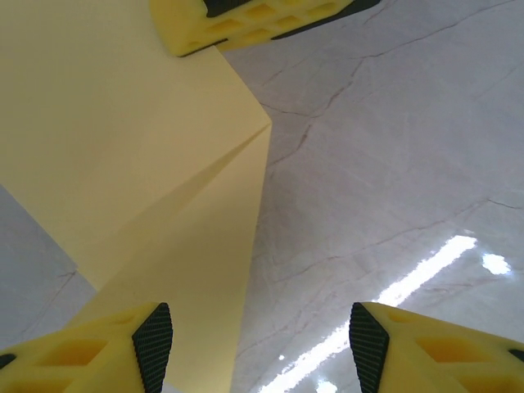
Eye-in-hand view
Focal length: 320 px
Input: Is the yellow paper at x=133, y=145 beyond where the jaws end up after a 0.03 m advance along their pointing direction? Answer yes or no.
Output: Yes.
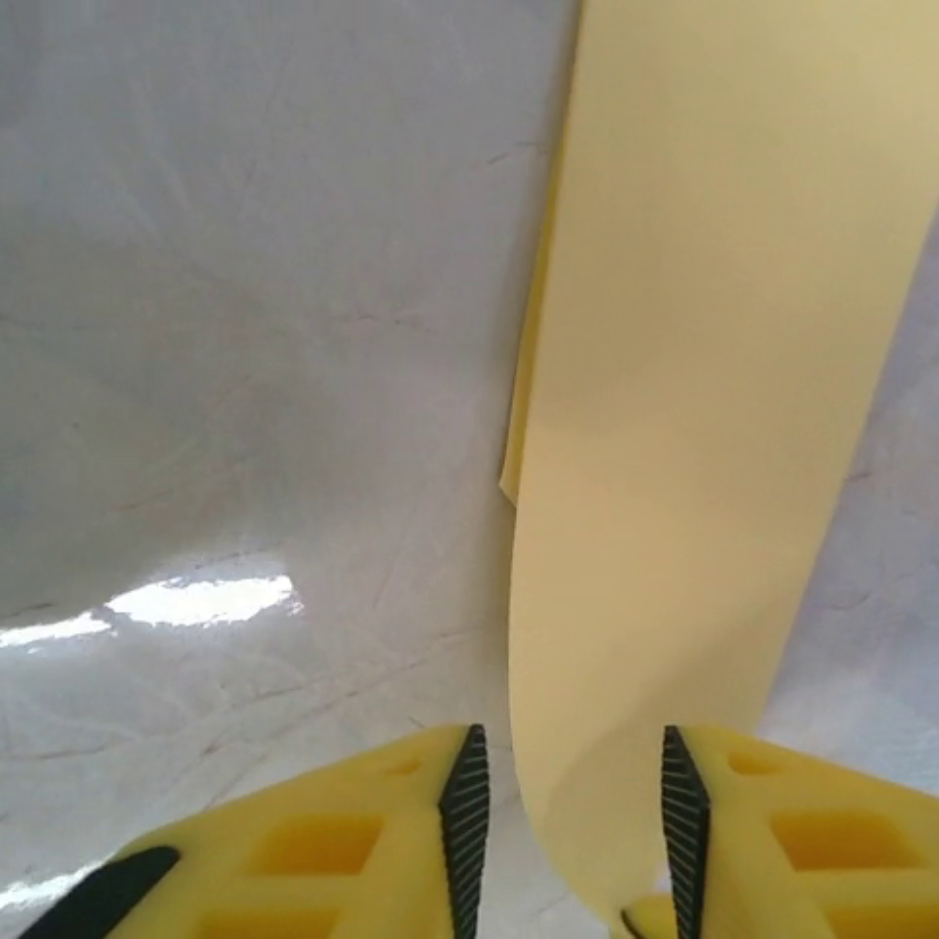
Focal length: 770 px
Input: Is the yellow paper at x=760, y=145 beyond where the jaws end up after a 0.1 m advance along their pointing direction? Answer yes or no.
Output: No.
